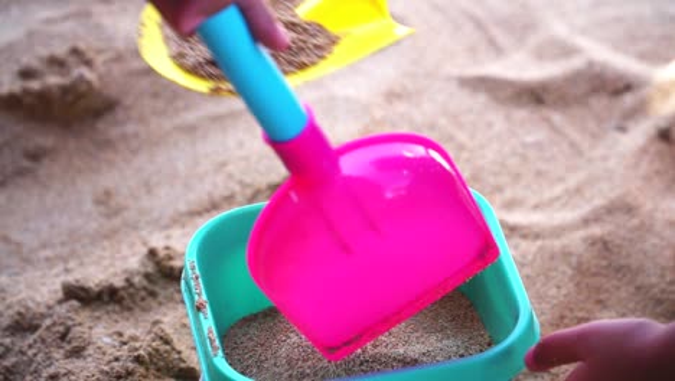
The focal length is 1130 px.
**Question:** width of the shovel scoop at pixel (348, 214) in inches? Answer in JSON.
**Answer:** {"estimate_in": 5.4}

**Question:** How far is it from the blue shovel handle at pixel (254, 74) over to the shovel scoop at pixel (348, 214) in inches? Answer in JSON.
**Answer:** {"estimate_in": 4.1}

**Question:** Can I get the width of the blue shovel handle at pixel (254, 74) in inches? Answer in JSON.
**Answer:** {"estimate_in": 1.0}

